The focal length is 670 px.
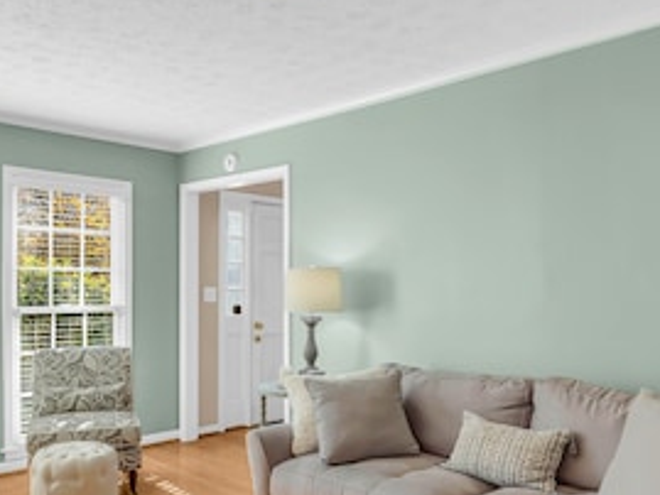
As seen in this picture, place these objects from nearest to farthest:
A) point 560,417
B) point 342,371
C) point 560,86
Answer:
point 560,417
point 560,86
point 342,371

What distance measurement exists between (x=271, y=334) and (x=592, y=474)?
13.6ft

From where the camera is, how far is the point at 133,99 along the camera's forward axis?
4397 millimetres

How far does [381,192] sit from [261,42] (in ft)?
4.13

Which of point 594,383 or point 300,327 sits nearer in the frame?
point 594,383

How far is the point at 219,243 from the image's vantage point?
602cm

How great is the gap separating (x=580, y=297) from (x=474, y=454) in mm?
980

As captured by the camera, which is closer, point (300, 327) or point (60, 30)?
point (60, 30)

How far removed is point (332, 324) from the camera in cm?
454

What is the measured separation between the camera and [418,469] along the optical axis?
2.98 metres

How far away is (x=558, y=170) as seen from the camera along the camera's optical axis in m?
3.41

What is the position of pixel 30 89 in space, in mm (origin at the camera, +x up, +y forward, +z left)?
(956, 4187, 1840)

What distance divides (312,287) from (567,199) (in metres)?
1.60

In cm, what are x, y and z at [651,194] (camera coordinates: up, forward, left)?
(23, 308, -147)

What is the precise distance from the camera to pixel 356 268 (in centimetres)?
440

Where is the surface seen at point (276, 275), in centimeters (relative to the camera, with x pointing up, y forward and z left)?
(-30, 658, 53)

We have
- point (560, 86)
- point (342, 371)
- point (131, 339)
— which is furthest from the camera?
point (131, 339)

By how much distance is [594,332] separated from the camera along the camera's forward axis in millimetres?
3228

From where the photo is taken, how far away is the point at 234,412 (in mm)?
6130

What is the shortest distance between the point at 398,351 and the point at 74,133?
117 inches

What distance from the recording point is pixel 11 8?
302cm

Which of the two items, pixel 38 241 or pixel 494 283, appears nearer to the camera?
pixel 494 283

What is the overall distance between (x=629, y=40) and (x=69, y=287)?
4.09 metres
